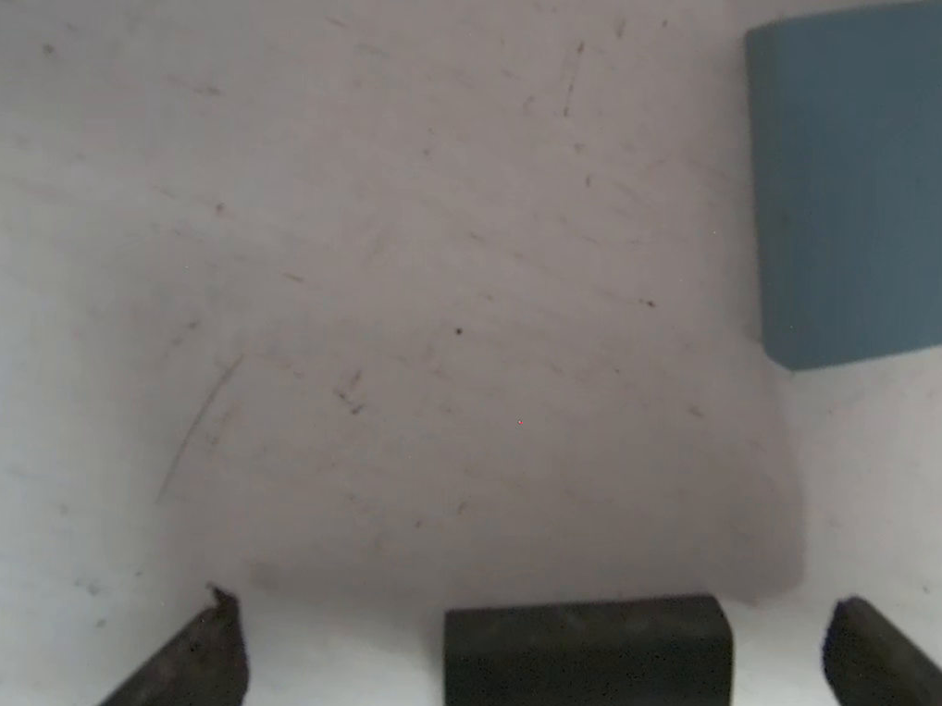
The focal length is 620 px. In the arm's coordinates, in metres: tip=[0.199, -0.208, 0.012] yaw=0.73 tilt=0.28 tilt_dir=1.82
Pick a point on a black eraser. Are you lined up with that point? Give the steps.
Black eraser: pixel (589, 696)
Spot straight below the gripper: (527, 628)
Error right in the picture ≈ 0.010 m
Error up in the picture ≈ -0.009 m
Picture right, in the arm's axes = (cos(yaw), sin(yaw)) = (cos(0.73), sin(0.73)) = (0.745, 0.667)
Picture up, in the arm's axes = (-sin(yaw), cos(yaw)) = (-0.667, 0.745)
Move = error right × picture right + error up × picture up = 0.010 × (0.745, 0.667) + (-0.009) × (-0.667, 0.745) = (0.013, 0.000) m
Target = tip + move = (0.199, -0.208) + (0.013, 0.000) = (0.212, -0.208) m
Length of the move = √(0.013² + 0.000²) = 0.013 m
Lined up (within 0.02 m)? 0.013 < 0.02, so yes
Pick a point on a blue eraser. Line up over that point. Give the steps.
Blue eraser: pixel (847, 182)
Spot straight below the gripper: (527, 628)
Error right in the picture ≈ 0.043 m
Error up in the picture ≈ 0.063 m
Picture right, in the arm's axes = (cos(yaw), sin(yaw)) = (cos(0.73), sin(0.73)) = (0.745, 0.667)
Picture up, in the arm's axes = (-sin(yaw), cos(yaw)) = (-0.667, 0.745)
Move = error right × picture right + error up × picture up = 0.043 × (0.745, 0.667) + 0.063 × (-0.667, 0.745) = (-0.010, 0.076) m
Target = tip + move = (0.199, -0.208) + (-0.010, 0.076) = (0.189, -0.132) m
Length of the move = √((-0.010)² + 0.076²) = 0.077 m
Lined up to begin with (within 0.02 m)? 0.077 ≥ 0.02, so no
